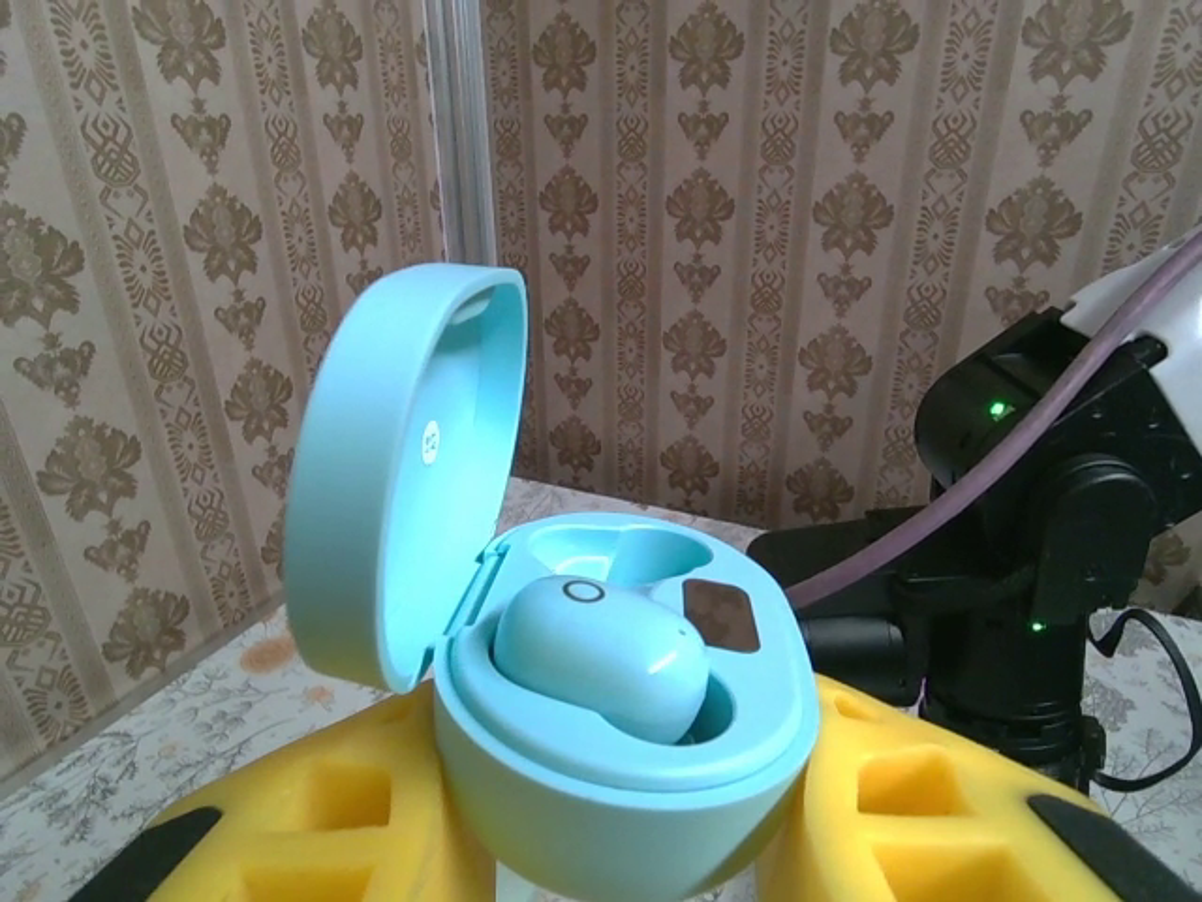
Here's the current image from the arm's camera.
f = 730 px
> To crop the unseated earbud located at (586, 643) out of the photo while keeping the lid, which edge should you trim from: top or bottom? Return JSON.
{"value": "bottom"}
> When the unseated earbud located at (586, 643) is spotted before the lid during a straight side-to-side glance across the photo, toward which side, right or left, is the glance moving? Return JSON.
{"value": "left"}
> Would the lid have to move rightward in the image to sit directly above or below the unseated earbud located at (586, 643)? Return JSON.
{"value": "yes"}
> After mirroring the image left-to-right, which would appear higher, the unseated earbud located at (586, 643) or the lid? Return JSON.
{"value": "the lid"}
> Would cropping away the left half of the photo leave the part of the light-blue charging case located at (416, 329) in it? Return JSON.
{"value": "no"}
